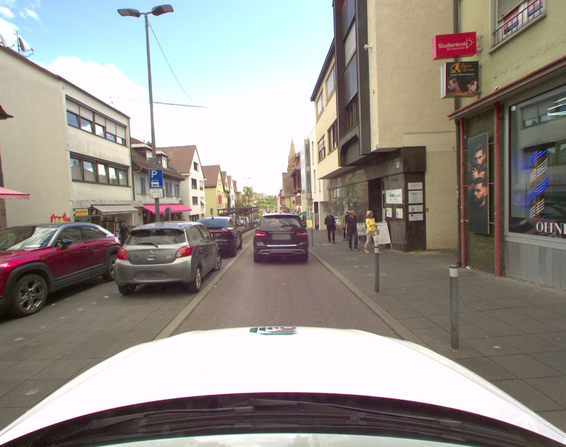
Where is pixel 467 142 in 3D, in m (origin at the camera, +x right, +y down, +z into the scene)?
(4.24, -1.84, 6.84)

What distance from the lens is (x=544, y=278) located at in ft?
17.3

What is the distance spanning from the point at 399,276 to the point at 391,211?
5.28 m

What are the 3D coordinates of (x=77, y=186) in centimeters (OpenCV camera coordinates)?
(-1318, -234, 1773)

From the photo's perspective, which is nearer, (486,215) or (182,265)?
(182,265)

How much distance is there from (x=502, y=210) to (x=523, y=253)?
0.91 m

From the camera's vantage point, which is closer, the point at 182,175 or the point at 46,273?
the point at 46,273

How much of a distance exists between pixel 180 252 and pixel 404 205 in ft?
26.1

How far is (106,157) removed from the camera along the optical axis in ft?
68.7

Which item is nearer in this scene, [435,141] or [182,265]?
[182,265]

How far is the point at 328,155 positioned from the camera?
18.9 metres

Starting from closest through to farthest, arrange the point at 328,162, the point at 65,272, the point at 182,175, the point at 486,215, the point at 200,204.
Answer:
the point at 65,272 → the point at 486,215 → the point at 328,162 → the point at 182,175 → the point at 200,204

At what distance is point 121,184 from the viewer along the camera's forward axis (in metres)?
23.4

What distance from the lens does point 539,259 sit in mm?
5320

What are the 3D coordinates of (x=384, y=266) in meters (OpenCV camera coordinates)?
(2.85, 1.19, 8.34)

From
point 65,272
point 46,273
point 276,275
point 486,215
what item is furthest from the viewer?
point 276,275

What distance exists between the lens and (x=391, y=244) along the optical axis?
38.4ft

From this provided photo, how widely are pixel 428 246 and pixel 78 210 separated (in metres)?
19.1

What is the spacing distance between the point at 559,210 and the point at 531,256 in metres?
0.90

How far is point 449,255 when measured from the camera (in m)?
9.09

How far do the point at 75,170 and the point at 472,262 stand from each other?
21.7m

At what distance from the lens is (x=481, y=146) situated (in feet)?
20.8

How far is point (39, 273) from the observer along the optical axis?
16.2 ft
